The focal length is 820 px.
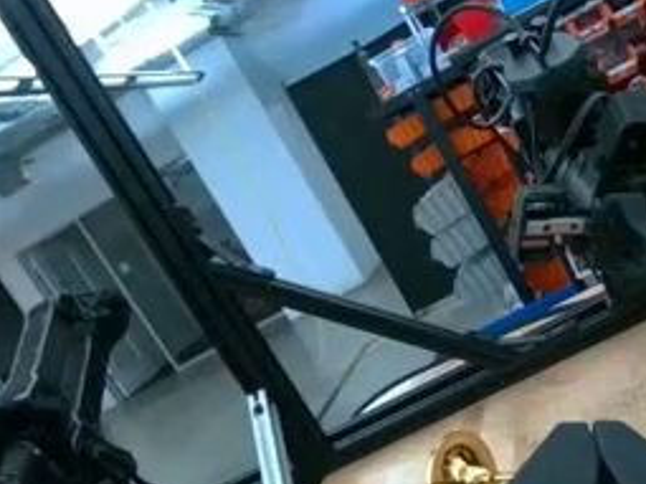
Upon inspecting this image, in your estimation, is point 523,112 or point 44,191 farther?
point 44,191

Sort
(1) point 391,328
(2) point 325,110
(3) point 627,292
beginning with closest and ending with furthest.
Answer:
(3) point 627,292, (1) point 391,328, (2) point 325,110

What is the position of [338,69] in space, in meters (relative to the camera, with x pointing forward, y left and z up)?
(4.740, -0.108, 0.950)

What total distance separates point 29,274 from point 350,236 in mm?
1867

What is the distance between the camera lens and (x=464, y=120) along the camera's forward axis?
2.731 metres

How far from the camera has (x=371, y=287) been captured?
5.301m

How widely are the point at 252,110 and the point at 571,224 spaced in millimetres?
4917

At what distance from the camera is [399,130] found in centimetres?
288.9

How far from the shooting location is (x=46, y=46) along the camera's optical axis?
78.8 cm

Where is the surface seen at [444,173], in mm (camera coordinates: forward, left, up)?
(2872, -428, 239)

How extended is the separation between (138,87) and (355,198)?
158.2 cm

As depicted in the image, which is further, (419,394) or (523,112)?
(419,394)

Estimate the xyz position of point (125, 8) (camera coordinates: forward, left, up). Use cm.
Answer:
(465.7, 97.3, 118.7)

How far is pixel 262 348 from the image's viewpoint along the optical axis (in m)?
0.814

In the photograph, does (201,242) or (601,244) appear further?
(201,242)

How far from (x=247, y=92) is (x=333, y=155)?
0.800 m

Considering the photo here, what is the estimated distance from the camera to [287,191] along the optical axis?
5387 mm

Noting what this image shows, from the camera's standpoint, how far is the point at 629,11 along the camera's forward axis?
219.3 centimetres

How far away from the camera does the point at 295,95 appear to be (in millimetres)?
4886

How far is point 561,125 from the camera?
23.38 inches

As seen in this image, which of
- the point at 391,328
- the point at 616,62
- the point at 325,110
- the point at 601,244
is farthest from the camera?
the point at 325,110

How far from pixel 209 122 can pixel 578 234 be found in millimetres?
5029

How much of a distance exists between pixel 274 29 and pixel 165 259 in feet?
14.955
